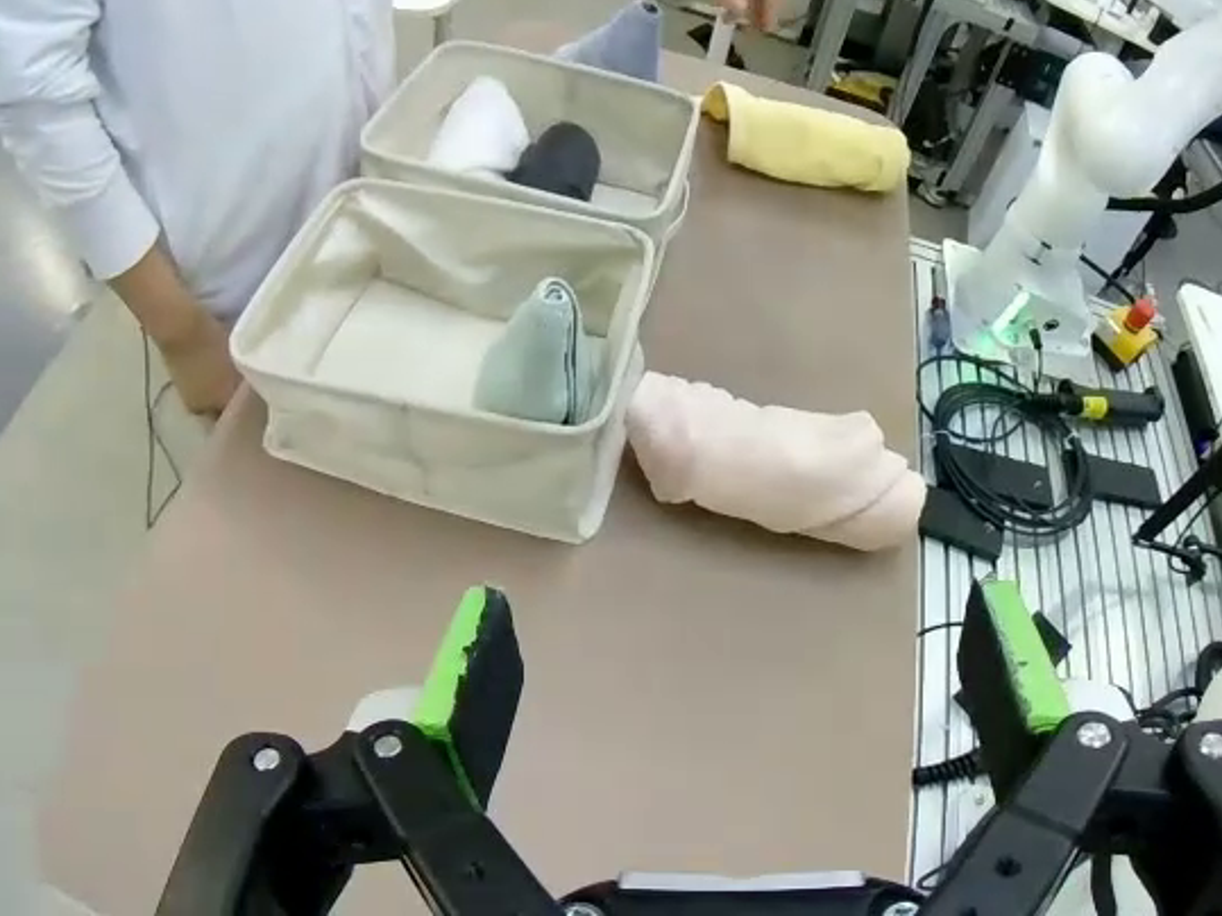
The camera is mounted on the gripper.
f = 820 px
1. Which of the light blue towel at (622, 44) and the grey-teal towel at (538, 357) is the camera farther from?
light blue towel
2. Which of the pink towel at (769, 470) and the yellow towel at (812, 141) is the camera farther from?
yellow towel
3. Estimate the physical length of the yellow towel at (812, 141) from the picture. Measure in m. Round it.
0.26
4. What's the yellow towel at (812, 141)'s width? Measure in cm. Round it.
10
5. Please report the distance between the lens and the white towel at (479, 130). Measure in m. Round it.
0.77
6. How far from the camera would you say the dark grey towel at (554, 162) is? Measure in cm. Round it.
77
